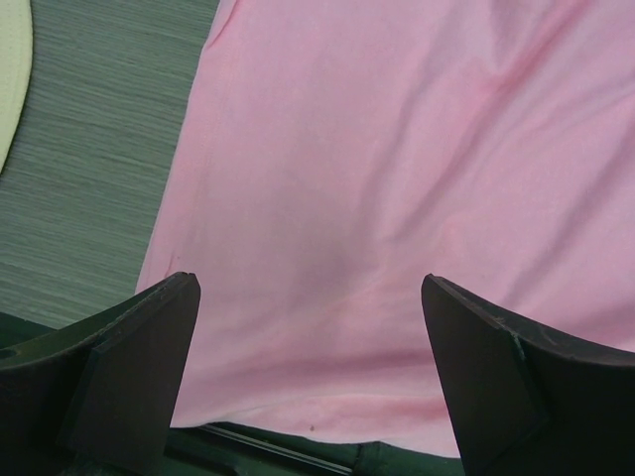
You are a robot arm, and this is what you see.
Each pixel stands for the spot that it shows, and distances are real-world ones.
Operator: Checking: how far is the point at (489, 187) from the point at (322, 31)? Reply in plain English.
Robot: Looks like 138 mm.
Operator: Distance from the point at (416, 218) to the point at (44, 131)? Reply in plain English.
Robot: It comes to 242 mm.
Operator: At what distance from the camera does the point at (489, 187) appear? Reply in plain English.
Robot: I'd say 230 mm.
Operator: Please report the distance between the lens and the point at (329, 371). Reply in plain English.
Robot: Estimated at 241 mm.
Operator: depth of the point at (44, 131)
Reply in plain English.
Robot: Roughly 247 mm from the viewpoint.
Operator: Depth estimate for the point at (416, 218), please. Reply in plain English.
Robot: 233 mm, roughly.
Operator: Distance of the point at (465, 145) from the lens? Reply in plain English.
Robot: Roughly 231 mm from the viewpoint.
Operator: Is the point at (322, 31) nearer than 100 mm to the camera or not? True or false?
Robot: false
